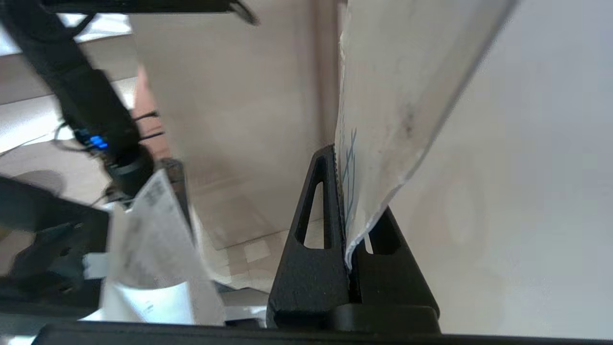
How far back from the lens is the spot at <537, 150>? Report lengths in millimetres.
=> 223 mm
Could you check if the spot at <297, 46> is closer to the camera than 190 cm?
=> yep
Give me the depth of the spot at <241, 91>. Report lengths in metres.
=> 0.782 m
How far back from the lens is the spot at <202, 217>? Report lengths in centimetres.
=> 100.4 cm
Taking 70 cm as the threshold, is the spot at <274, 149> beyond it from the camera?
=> yep
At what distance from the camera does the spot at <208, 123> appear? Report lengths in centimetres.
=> 80.5 cm
